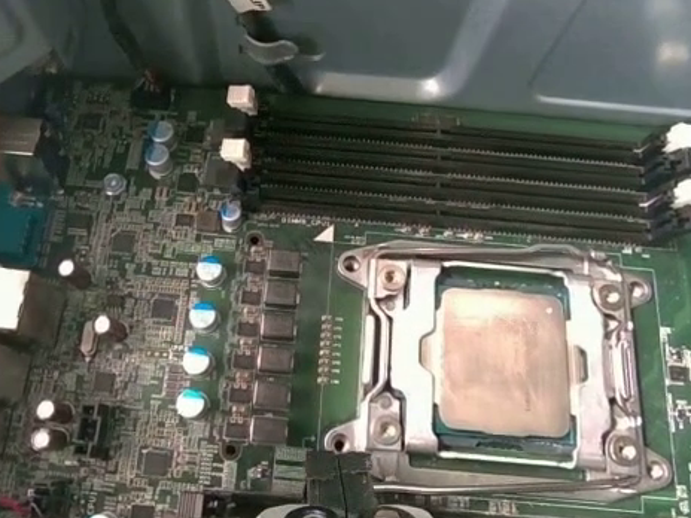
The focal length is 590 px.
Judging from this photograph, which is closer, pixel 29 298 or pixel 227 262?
pixel 29 298

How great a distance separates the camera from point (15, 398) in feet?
0.541

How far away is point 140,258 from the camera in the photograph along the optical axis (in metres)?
0.188

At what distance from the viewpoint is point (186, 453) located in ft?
0.561

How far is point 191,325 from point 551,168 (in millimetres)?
132

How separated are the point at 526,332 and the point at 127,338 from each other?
12.3cm

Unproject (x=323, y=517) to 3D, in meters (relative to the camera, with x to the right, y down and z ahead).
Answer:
(-0.004, 0.050, 0.115)

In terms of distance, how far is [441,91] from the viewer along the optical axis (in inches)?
8.33

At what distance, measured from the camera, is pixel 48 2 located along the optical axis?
14.8 cm

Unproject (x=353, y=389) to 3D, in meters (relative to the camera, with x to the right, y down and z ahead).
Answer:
(0.002, 0.040, 0.182)

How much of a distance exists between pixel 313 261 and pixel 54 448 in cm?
9.5

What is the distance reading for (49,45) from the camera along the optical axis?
0.507ft

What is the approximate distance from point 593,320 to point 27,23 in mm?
182

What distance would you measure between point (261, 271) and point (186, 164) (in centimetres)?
4.7

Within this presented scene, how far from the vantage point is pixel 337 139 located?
0.675ft

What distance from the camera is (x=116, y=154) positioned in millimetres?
198

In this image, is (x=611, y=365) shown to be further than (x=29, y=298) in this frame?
Yes

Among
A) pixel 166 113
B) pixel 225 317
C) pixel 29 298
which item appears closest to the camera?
pixel 29 298

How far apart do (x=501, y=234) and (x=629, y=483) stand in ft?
0.273

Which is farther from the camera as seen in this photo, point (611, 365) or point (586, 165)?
point (586, 165)

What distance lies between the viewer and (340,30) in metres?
0.187

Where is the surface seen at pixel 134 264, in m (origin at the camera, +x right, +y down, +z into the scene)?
(-0.068, 0.002, 0.187)

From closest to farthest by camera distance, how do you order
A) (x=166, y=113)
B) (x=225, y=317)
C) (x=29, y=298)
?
1. (x=29, y=298)
2. (x=225, y=317)
3. (x=166, y=113)
